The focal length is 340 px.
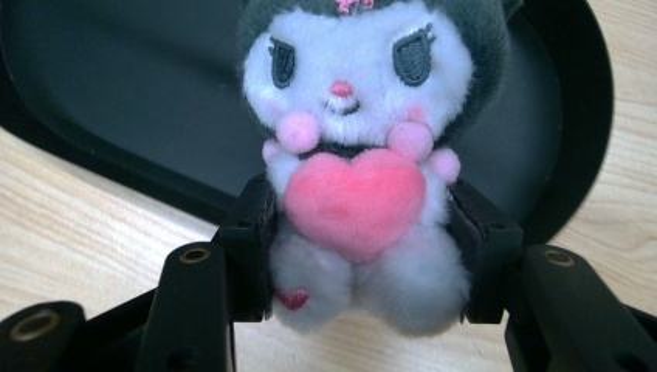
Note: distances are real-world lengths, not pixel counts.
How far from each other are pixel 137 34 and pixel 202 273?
160mm

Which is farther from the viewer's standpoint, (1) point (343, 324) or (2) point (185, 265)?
(1) point (343, 324)

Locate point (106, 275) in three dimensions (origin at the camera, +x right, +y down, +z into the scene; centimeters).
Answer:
(-11.2, 4.5, 17.0)

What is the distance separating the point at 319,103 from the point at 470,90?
0.102ft

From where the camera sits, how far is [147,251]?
16.9cm

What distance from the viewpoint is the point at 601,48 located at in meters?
0.130

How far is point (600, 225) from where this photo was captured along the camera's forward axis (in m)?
0.157

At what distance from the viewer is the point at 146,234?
16.9cm

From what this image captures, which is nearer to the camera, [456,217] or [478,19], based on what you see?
[478,19]

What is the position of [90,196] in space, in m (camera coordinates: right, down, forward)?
(-0.122, 0.005, 0.171)

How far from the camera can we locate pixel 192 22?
0.168 m

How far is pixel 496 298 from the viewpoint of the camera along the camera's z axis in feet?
0.244

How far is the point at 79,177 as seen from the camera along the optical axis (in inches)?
6.78

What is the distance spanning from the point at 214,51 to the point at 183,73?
0.019 m

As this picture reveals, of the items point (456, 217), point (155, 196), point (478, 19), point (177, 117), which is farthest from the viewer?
point (177, 117)

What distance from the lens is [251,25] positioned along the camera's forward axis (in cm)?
7.4

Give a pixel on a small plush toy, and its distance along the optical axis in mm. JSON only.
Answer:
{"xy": [357, 166], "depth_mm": 68}

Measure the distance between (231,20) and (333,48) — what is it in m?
0.124
